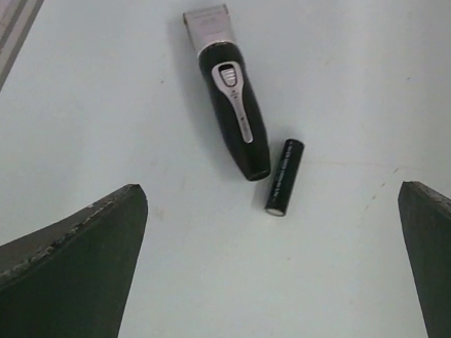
Query: 10 inches forward along the gripper axis — would that still leave it short of the short black cylinder at pixel column 285, row 178? (yes/no)
Result: No
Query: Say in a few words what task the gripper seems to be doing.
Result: Reaching for small items
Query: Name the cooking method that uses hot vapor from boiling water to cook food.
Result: Steaming
Query: What is the lateral distance, with direction, from the gripper tips to the short black cylinder at pixel column 285, row 178? (Unit: inches)
Result: Best guess: 0.4 inches to the right.
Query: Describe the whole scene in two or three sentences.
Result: A black and silver hair clipper lies on a plain white surface, with a small black cylinder that looks like a battery beside its lower end. Two dark gripper fingers come in from the left and right edges. The white surface has a few faint marks and is otherwise mostly empty.
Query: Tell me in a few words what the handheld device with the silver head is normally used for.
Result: Trimming hair
